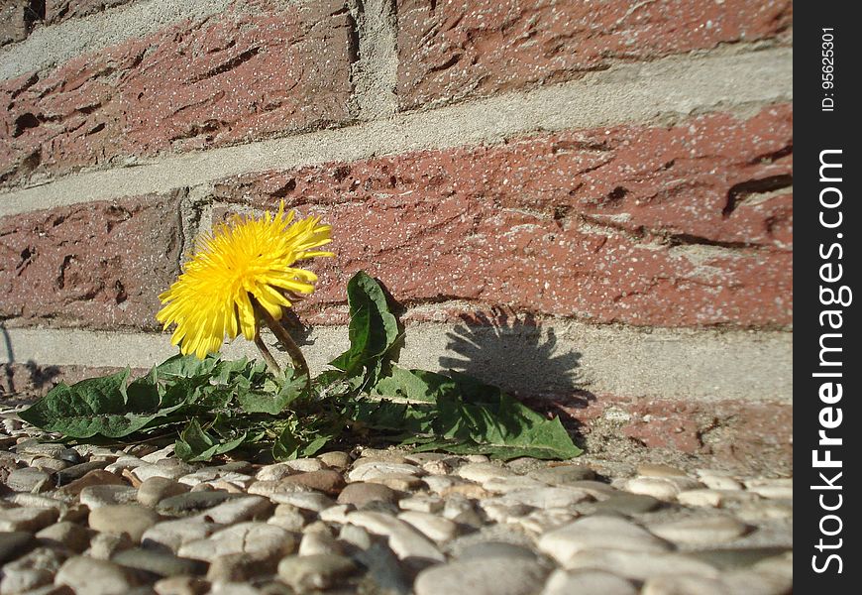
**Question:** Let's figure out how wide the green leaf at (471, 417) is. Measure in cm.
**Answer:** 1.8 centimeters

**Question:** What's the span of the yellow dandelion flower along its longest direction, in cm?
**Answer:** 4.6 centimeters

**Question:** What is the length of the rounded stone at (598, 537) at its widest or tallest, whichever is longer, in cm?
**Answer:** 2.4 centimeters

